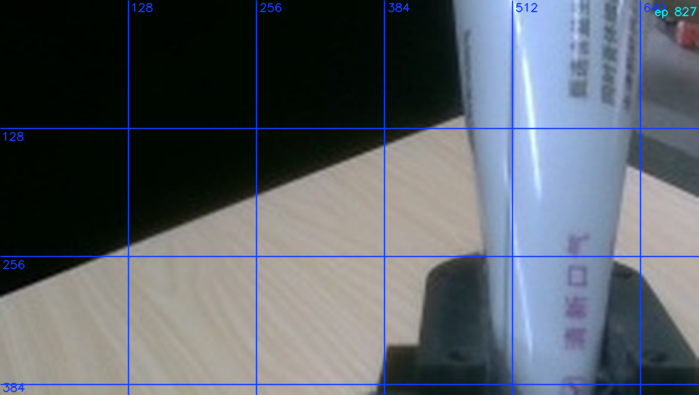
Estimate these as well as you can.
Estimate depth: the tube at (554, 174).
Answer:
78 mm
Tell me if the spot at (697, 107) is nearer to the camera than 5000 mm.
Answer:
yes
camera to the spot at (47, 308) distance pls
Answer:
490 mm
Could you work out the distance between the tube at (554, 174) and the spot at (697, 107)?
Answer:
2142 mm
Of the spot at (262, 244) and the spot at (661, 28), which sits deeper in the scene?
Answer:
the spot at (661, 28)
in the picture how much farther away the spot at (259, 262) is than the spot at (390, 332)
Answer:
86 mm
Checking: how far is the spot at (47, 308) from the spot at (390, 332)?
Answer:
244 mm
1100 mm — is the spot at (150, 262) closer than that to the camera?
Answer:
yes
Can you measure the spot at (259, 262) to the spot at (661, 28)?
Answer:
2452 mm
